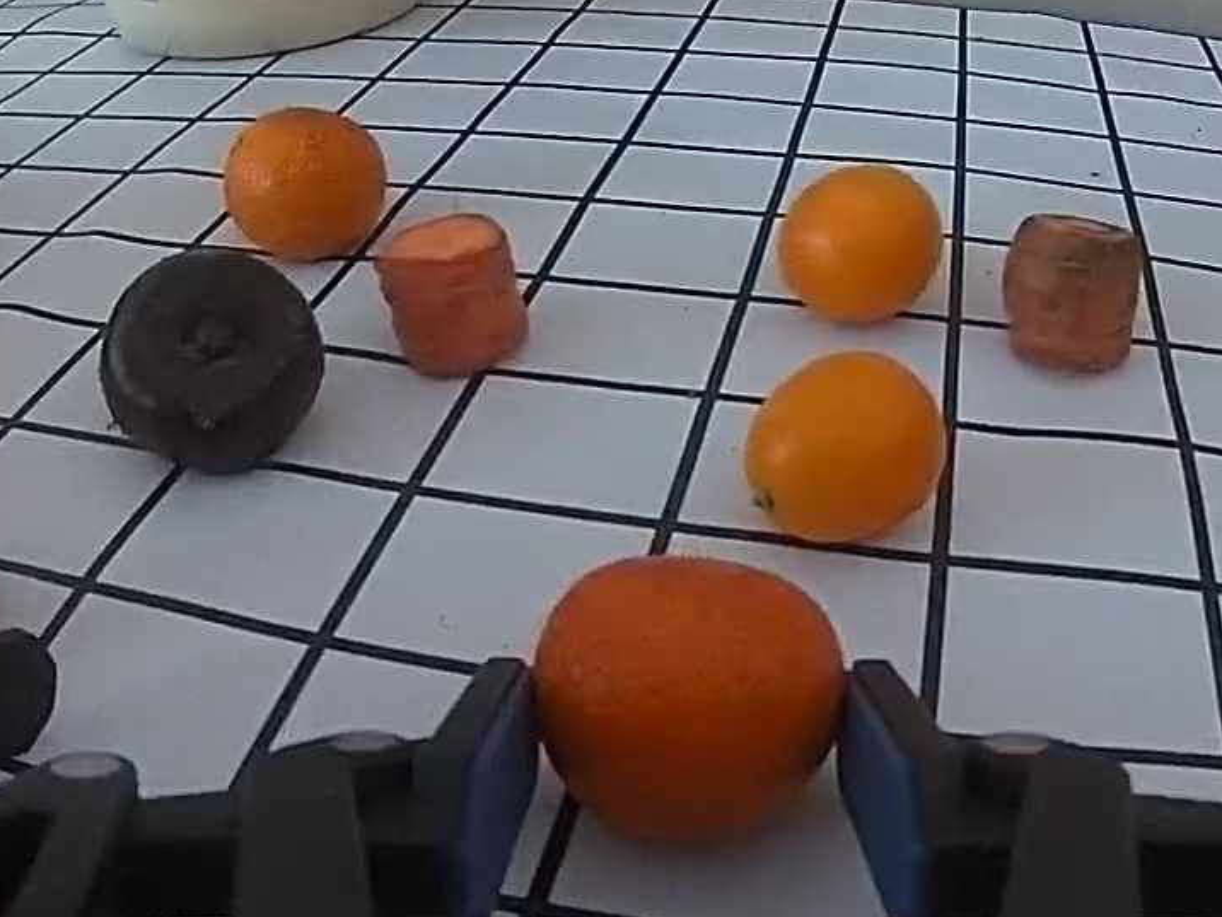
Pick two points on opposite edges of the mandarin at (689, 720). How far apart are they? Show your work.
Real size ~ 3.2 cm
Opposite edges: (689, 557), (689, 847)
Size in pixels = 847 - 557 = 290 px
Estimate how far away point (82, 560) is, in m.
0.206
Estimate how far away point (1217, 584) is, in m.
0.201
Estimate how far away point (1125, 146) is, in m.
0.358
